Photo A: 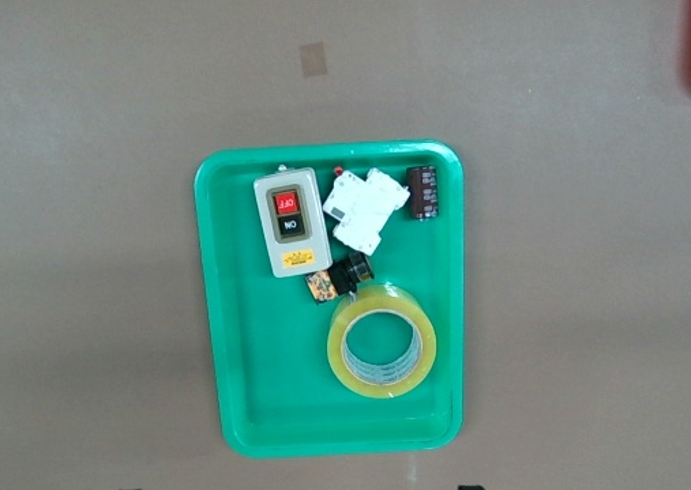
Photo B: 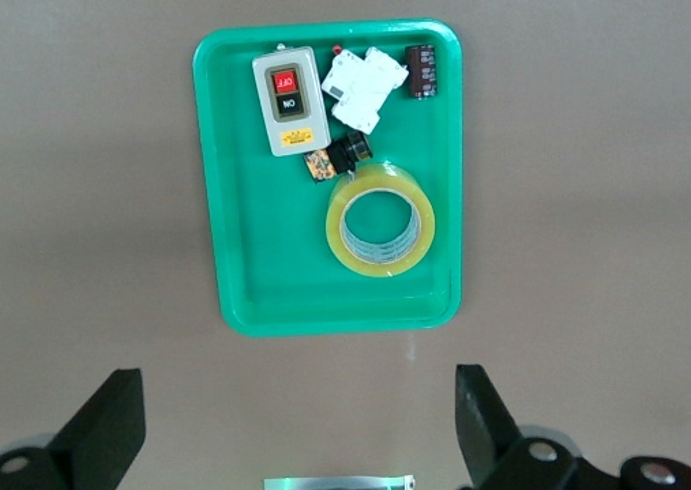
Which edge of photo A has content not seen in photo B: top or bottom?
Top
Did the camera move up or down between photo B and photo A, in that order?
Up
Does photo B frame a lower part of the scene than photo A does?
Yes
